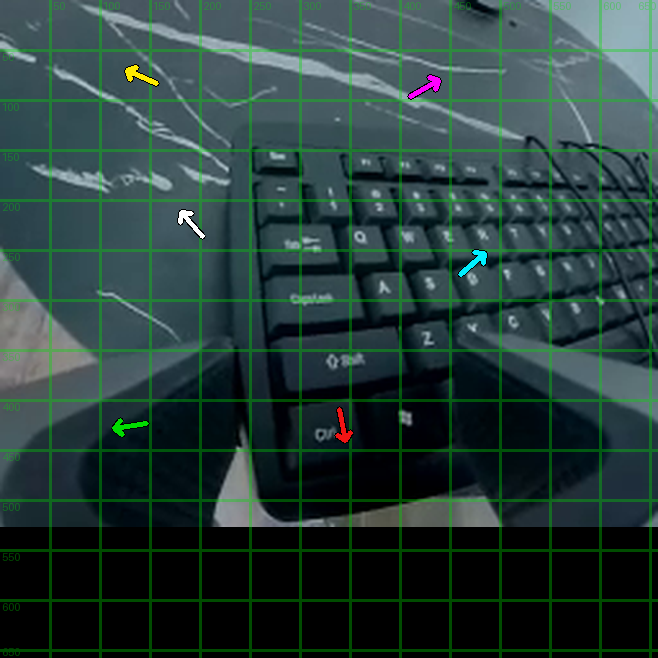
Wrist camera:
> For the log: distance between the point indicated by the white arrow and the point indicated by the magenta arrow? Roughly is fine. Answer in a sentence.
A straight line from the point indicated by the white arrow to the point indicated by the magenta arrow would be 0.23 m long.
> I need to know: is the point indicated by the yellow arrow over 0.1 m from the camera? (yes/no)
yes
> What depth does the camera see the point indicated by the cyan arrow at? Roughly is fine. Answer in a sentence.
From the viewpoint of this photo, the point indicated by the cyan arrow is 0.13 m away.
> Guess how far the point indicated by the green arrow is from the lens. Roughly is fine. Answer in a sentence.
The image puts the point indicated by the green arrow at a depth of 0.06 m.
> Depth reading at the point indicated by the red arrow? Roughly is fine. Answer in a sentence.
The camera depth at the point indicated by the red arrow is 0.10 m.
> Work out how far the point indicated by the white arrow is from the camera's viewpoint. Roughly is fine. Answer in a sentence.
The estimated depth of the point indicated by the white arrow from the camera is 0.16 m.
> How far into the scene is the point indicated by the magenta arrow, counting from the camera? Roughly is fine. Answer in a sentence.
Seen from the camera, the point indicated by the magenta arrow lies at a depth of 0.28 m.
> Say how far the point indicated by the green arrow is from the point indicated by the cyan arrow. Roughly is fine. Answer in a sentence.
The direct distance between the point indicated by the green arrow and the point indicated by the cyan arrow works out to 0.11 m.
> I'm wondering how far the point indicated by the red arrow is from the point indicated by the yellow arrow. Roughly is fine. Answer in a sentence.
The distance from the point indicated by the yellow arrow to the point indicated by the red arrow is 0.21 m.
